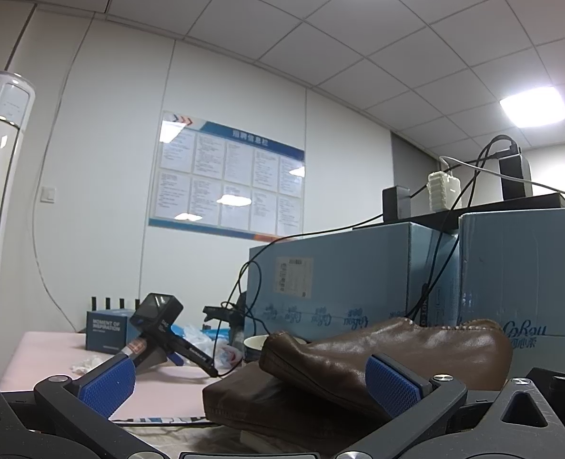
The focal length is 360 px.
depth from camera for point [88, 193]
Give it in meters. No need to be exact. 1.9 meters
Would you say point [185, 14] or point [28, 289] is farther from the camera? point [185, 14]
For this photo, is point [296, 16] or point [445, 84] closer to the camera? point [296, 16]
